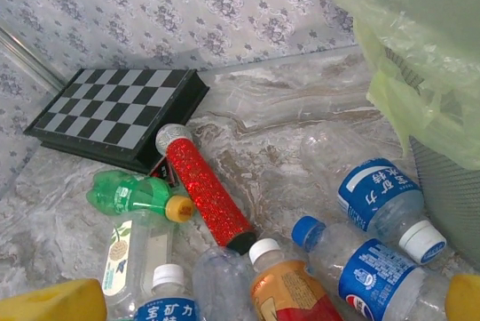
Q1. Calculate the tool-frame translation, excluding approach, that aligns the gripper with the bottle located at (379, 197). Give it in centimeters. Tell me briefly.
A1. It's 8.7 centimeters to the right and 7.5 centimeters down.

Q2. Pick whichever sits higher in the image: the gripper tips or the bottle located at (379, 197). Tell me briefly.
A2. The bottle located at (379, 197) is higher in the image.

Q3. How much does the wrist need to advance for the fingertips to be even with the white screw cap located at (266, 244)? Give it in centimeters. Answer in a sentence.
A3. Moving straight along its axis, the tool tip reaches the level of the white screw cap located at (266, 244) after 19.3 centimeters.

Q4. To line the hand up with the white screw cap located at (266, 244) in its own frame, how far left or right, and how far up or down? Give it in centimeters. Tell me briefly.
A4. You'd move 0.6 centimeters to the left and 13.6 centimeters down.

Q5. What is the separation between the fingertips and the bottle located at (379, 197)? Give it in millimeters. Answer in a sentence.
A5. The bottle located at (379, 197) sits 210 millimeters from the gripper's fingertips.

